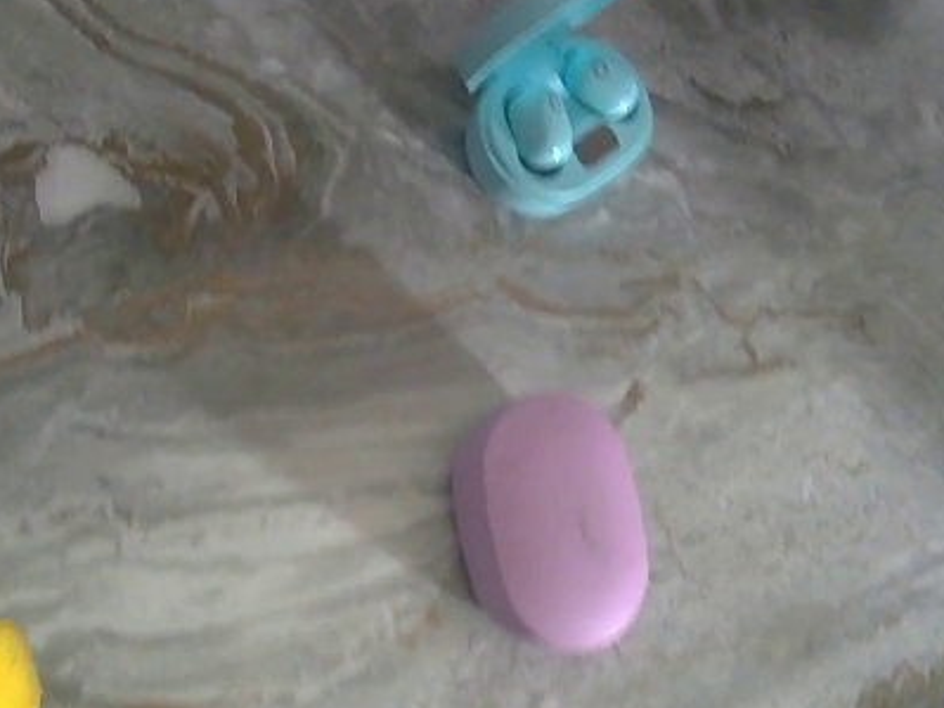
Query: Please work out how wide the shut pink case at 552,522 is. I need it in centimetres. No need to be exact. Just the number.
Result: 4
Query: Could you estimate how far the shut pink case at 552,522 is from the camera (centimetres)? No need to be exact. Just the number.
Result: 21
